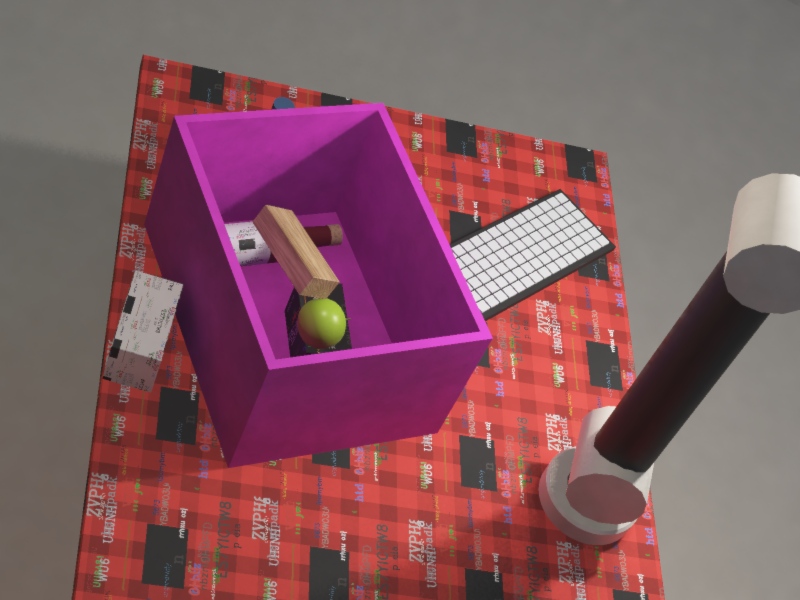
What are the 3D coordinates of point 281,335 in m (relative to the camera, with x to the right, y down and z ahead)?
(-0.161, 0.048, 2.159)

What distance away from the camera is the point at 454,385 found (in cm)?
204.4

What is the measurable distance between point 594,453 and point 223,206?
0.621 meters

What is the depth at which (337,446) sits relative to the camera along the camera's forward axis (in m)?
2.067

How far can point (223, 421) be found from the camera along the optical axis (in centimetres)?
200.5

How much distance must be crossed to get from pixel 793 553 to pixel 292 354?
1.557 m

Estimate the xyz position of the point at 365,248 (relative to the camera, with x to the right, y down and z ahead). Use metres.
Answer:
(-0.049, -0.073, 2.250)

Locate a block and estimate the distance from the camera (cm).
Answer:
(295, 252), 202.6 cm

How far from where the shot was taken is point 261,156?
7.079ft

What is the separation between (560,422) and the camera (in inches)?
87.26

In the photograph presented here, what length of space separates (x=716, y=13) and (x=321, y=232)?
7.951 feet

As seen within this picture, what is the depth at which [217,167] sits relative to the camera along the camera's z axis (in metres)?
2.143

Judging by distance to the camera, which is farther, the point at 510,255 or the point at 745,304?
the point at 510,255

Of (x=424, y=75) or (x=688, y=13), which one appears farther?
(x=688, y=13)

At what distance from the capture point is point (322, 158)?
87.01 inches

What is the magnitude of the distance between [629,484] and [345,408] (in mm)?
370

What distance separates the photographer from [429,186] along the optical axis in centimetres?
242.1

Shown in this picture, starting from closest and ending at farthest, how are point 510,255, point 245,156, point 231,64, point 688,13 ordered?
point 245,156 → point 510,255 → point 231,64 → point 688,13
